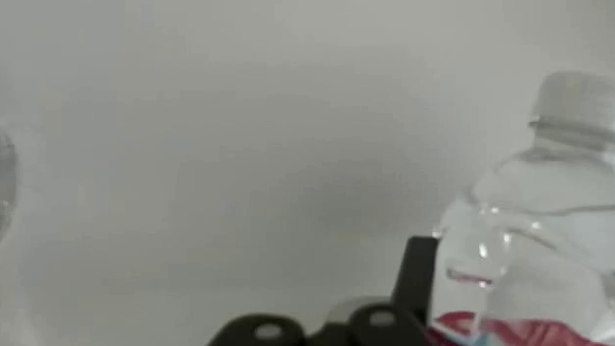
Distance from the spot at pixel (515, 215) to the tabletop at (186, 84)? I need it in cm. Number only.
12.7

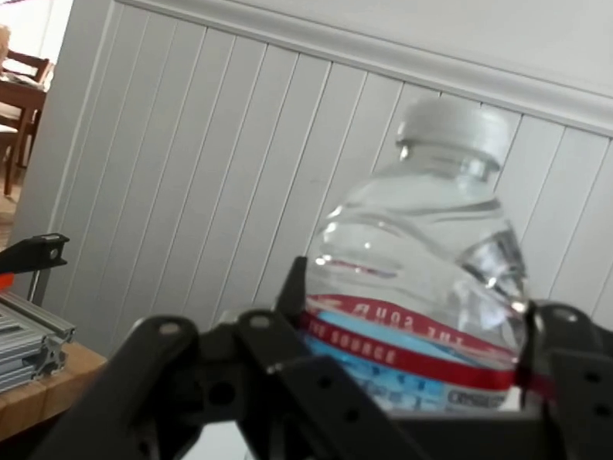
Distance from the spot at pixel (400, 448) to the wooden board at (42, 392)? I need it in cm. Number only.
39.8

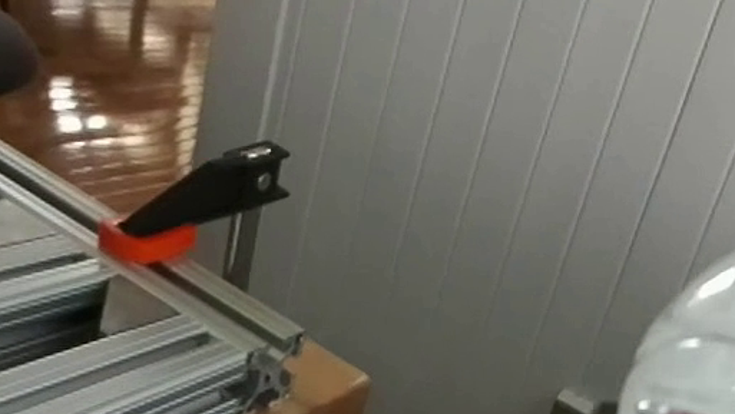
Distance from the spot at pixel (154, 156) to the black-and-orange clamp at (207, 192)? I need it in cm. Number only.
197.7

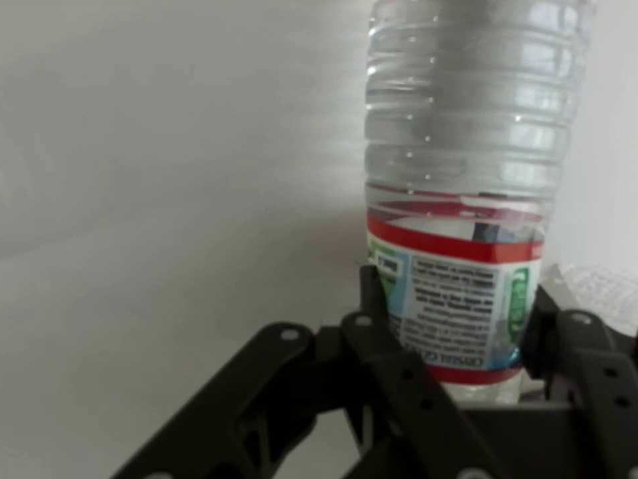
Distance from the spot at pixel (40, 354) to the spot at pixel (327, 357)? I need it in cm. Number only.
16.9

